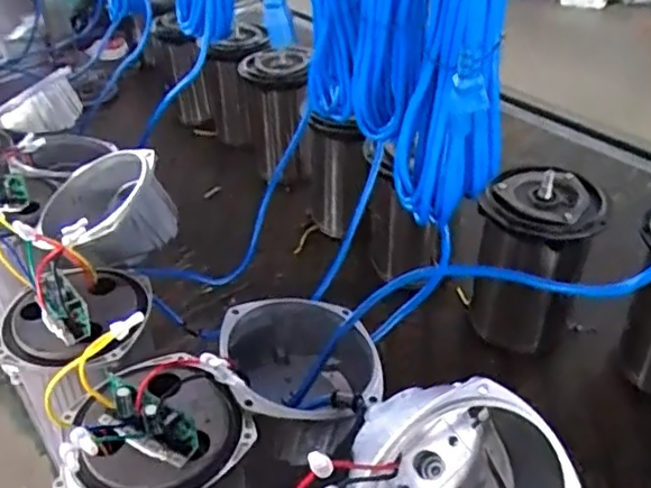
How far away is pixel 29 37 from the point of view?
1922 mm

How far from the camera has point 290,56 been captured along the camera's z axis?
1161mm

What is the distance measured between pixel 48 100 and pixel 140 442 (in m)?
0.614

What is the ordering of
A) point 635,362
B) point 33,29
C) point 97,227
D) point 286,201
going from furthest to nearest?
point 33,29 → point 286,201 → point 635,362 → point 97,227

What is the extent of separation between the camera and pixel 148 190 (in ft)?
2.072

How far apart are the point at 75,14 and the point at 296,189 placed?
3.068 ft

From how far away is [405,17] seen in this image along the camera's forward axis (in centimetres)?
61.7

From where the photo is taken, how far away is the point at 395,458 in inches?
15.61

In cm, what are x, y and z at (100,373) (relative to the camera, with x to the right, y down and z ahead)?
(-19.1, 11.0, 55.8)

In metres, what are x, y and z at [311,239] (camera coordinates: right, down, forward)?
(-0.023, -0.007, 1.069)

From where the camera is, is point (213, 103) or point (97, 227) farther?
point (213, 103)

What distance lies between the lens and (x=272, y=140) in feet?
3.793

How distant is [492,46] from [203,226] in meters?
0.665

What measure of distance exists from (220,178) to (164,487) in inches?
36.07

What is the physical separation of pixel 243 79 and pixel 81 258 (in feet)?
1.994

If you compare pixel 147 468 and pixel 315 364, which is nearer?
pixel 147 468

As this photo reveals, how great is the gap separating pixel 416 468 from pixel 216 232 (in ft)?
2.254

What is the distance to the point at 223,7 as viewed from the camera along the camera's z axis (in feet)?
2.948

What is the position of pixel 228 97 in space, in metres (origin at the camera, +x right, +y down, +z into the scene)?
(-0.184, -0.278, 1.259)

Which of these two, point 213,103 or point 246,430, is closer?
point 246,430

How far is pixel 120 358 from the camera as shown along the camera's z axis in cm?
56.3

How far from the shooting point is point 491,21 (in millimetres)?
514

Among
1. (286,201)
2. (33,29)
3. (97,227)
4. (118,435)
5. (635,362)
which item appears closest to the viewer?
(118,435)
